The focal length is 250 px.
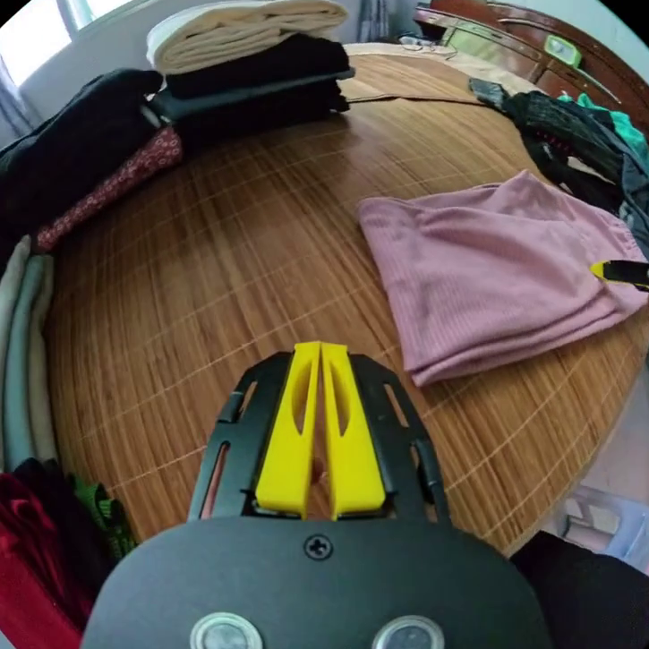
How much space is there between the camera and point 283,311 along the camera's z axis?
0.990 ft

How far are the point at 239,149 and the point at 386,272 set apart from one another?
436 mm

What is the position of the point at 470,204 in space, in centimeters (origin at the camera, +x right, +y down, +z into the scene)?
(24.0, -20.4, 35.7)

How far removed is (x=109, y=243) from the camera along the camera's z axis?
370mm

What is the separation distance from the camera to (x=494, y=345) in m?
0.251

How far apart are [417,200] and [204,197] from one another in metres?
0.360

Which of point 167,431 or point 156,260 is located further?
point 156,260

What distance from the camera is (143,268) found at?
340 mm

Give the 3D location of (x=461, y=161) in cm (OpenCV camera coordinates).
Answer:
(29.2, -35.5, 43.8)

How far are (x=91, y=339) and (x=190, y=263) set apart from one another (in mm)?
205

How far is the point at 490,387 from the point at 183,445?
0.367 meters

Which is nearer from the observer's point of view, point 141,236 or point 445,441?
point 445,441

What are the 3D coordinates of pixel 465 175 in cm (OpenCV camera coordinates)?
(28.3, -30.7, 41.8)

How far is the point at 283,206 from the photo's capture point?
374mm

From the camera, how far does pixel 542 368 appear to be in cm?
26.4

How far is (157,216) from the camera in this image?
38.6 centimetres

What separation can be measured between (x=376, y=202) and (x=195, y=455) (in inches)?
15.51

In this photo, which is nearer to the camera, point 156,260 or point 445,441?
point 445,441

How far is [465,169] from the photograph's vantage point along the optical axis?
1.398 ft

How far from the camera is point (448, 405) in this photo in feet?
0.831

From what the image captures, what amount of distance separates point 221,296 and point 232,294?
0.015 meters
